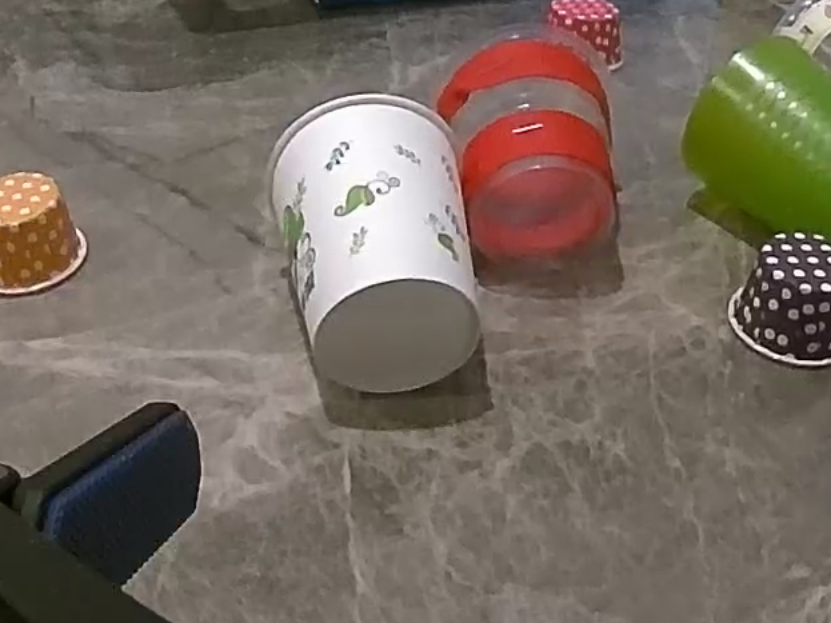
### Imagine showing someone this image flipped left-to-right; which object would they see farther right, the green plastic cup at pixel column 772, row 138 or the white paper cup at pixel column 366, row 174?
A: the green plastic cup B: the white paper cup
B

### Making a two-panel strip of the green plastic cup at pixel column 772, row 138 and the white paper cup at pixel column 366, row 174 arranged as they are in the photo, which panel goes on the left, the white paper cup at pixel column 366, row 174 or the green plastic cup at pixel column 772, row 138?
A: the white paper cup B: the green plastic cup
A

